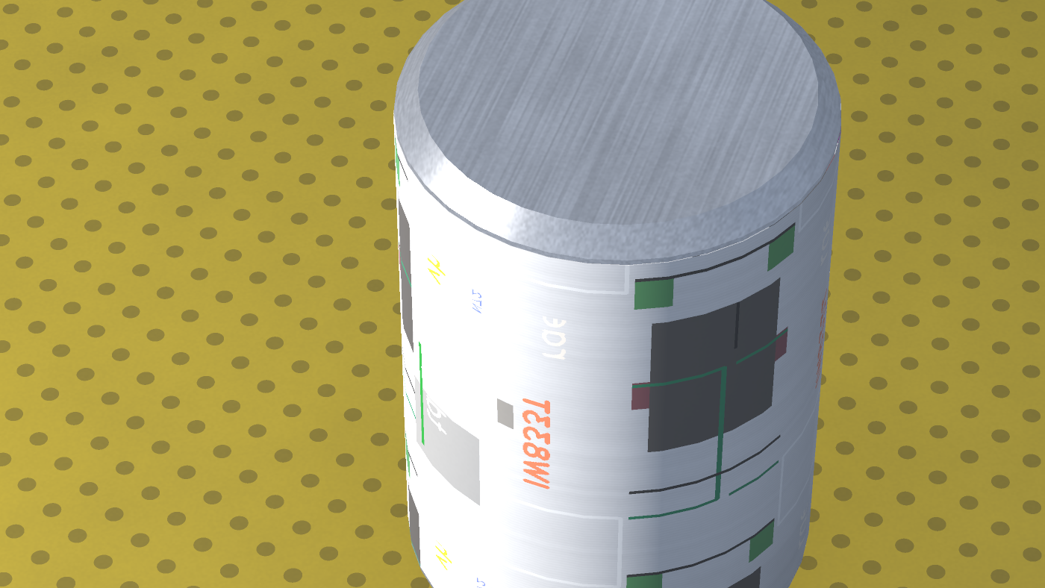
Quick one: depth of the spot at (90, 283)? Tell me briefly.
72.8cm or so.
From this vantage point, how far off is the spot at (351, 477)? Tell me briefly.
Estimated at 69.1cm.
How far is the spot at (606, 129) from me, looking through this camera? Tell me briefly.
About 59.7cm.
